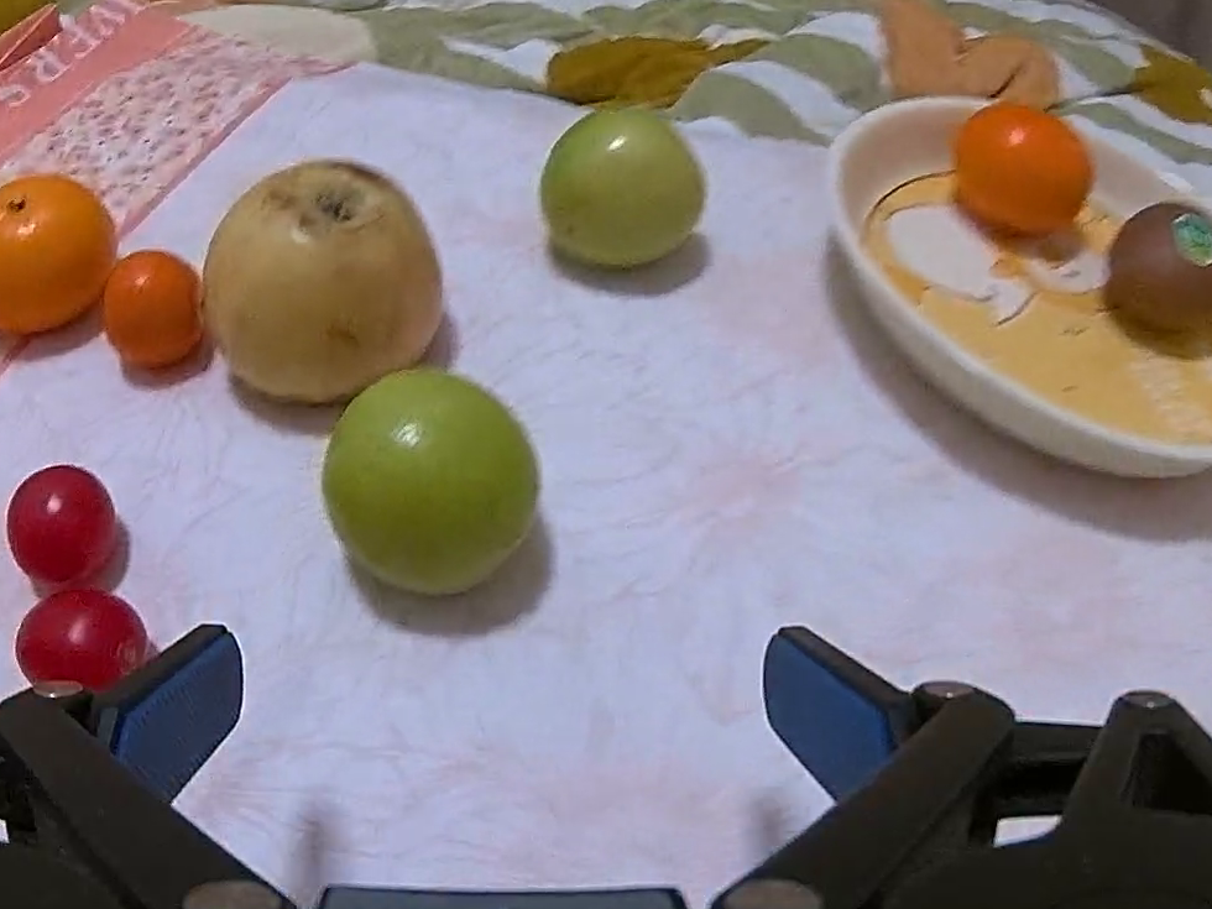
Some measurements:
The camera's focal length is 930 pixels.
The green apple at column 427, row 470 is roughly 51 millimetres across.
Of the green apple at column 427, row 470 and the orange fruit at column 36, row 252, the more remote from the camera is the orange fruit.
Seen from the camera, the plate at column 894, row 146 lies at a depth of 331 millimetres.
